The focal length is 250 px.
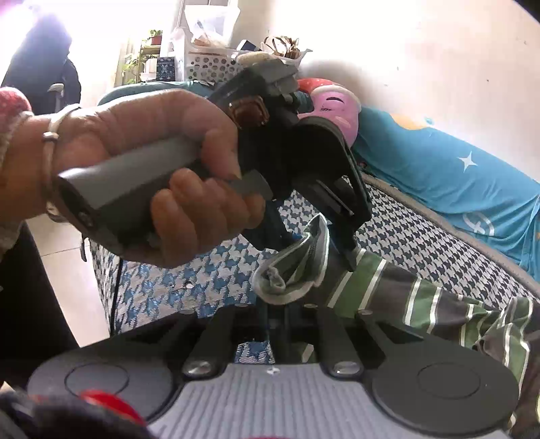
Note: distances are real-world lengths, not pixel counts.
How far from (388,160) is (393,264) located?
13.58 inches

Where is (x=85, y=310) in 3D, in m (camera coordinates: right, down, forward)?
(-0.618, 0.246, 0.629)

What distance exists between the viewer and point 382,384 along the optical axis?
0.05m

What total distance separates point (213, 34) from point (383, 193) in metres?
0.62

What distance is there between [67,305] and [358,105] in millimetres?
1085

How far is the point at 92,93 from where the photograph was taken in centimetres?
133.7

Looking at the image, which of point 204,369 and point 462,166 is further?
point 462,166

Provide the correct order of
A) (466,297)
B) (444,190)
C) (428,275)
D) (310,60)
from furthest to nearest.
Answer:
1. (310,60)
2. (444,190)
3. (428,275)
4. (466,297)

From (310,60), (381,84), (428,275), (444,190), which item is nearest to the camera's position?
(428,275)

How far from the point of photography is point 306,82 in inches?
23.56

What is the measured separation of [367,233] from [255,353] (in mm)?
242

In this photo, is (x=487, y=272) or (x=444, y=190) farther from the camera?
(x=444, y=190)

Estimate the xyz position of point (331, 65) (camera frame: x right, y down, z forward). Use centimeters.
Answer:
(20.0, -58.6, 70.5)

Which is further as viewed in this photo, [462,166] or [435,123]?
[435,123]

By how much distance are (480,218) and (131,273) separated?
0.54 m

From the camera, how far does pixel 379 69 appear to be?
56.6cm

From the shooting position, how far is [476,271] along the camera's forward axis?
0.28 metres

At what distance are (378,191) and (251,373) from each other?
51.0cm

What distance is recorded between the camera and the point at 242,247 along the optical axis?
0.853 feet

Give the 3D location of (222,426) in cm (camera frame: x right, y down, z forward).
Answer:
(-1.0, 3.7, 3.7)

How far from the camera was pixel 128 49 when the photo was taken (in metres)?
1.23

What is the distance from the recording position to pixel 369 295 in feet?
0.72

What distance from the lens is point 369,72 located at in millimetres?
597
